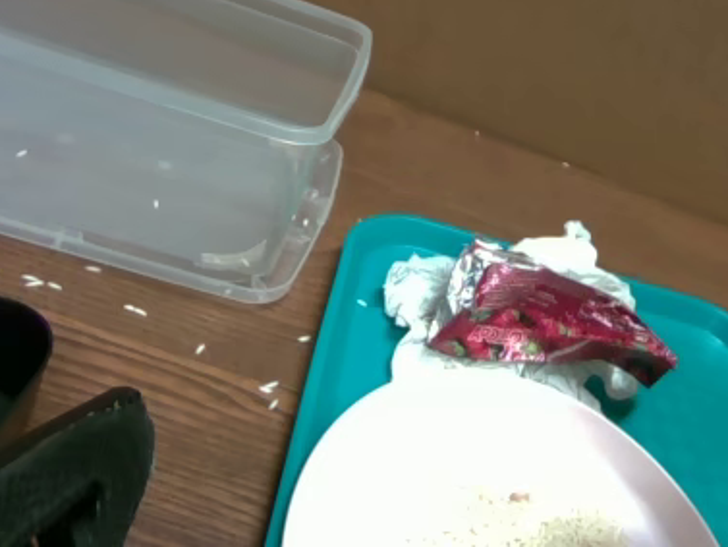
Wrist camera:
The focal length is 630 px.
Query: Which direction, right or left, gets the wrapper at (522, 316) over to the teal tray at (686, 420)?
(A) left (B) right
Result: B
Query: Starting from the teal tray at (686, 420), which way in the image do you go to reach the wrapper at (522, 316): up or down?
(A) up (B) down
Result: A
